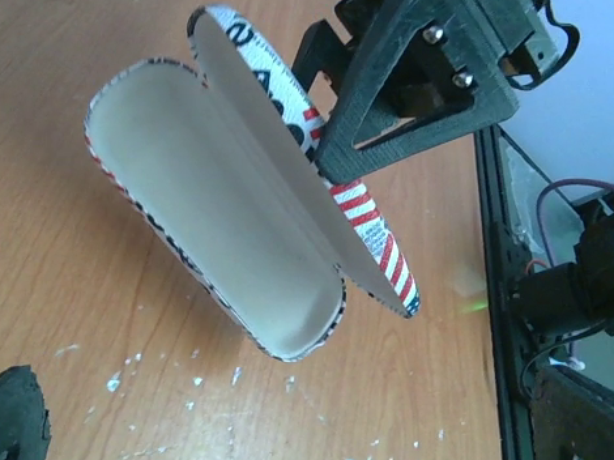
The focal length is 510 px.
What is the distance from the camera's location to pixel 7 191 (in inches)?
8.80

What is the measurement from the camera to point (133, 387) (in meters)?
0.231

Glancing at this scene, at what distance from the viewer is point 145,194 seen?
8.67 inches

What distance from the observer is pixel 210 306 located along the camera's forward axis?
278 mm

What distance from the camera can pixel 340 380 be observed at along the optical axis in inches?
12.80

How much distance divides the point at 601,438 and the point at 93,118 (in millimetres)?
200

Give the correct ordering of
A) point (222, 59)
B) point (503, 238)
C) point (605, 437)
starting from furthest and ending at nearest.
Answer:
point (503, 238) > point (222, 59) > point (605, 437)

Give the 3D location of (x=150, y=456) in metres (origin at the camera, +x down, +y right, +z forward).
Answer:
(0.100, -0.069, 0.225)

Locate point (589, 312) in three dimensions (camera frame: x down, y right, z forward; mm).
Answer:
(72, 247, 461)

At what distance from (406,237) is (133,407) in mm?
285

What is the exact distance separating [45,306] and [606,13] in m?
0.662

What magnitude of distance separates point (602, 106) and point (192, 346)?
66.0 cm

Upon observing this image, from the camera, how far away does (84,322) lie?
8.90 inches

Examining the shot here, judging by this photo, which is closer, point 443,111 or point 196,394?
point 443,111

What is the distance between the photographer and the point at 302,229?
24.5cm

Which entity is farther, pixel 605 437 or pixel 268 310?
pixel 268 310

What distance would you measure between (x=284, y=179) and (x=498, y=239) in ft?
1.321

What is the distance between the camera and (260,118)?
193 mm

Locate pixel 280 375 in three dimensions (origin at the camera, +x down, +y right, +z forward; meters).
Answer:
(0.082, -0.015, 0.293)

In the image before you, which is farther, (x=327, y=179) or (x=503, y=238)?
(x=503, y=238)

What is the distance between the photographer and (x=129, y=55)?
306 millimetres

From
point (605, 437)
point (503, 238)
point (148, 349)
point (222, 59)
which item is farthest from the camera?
point (503, 238)

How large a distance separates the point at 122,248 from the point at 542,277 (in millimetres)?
401
